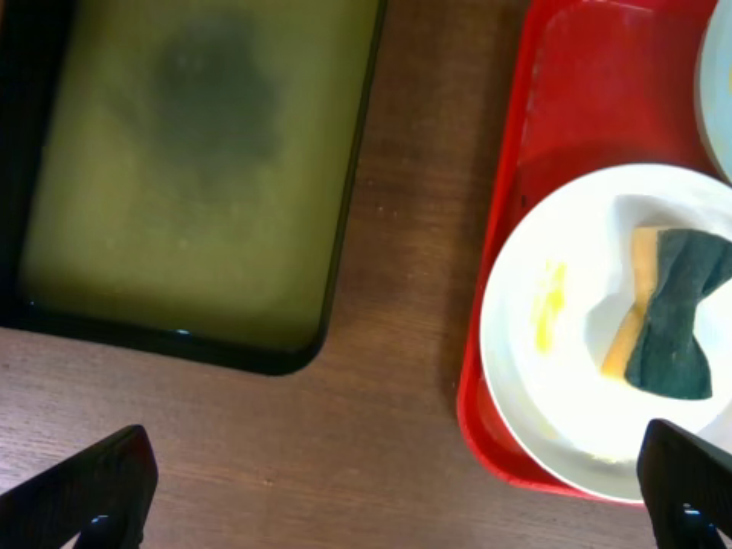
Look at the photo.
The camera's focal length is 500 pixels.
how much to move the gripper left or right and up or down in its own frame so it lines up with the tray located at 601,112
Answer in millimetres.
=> 120 mm to the right and 31 mm up.
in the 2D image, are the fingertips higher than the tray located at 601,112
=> No.
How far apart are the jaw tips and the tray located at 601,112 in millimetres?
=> 266 mm.
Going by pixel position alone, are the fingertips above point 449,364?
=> No.
